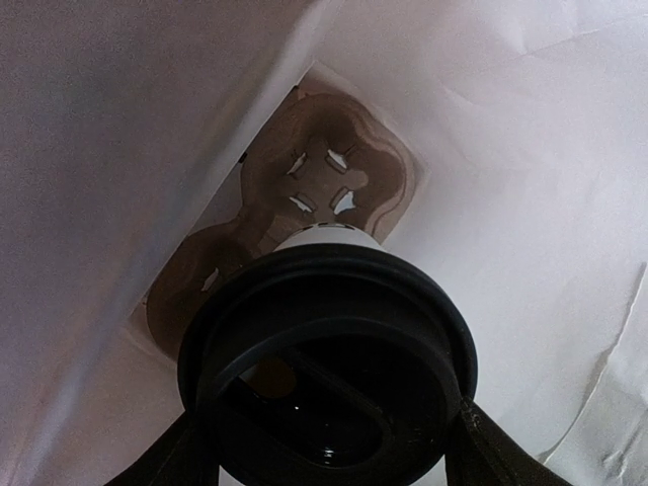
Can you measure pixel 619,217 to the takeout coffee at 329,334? roughly 27.8 centimeters
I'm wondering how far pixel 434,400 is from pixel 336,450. roughly 3.0 centimeters
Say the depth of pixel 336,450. roughly 8.7 centimeters
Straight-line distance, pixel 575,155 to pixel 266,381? roughly 29.4 centimeters
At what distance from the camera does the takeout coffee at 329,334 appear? roughly 7.4 centimeters
